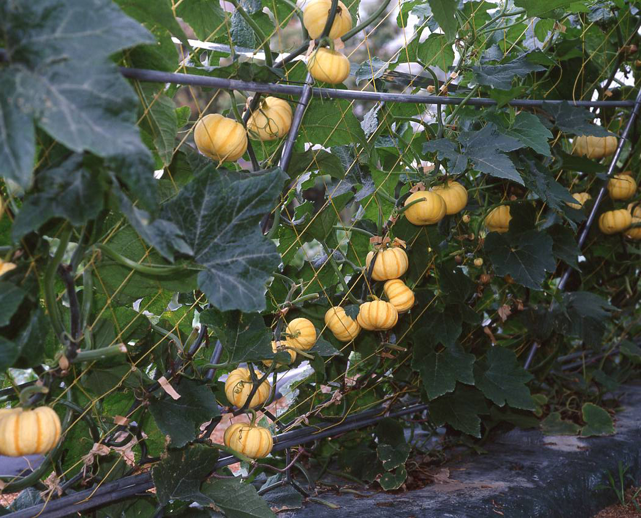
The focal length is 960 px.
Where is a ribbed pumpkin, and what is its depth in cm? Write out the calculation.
Position in the image: (220, 138)
Edge pixels: (195, 125), (246, 150)
Size in the image = √((246 − 195)² + (150 − 125)²) = 57 px
Physical size ≈ 9.1 cm
Distance from the camera = focal length × physical size ÷ size in the image = 960 × 9.1 ÷ 57 = 153.3 cm
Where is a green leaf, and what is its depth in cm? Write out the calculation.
Position in the image: (229, 233)
Edge pixels: (221, 171), (240, 309)
Size in the image = √((240 − 221)² + (309 − 171)²) = 139 px
Physical size ≈ 20.5 cm
Distance from the camera = focal length × physical size ÷ size in the image = 960 × 20.5 ÷ 139 = 141.6 cm
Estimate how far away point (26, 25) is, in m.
1.154
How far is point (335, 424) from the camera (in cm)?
204.1
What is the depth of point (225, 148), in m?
1.563
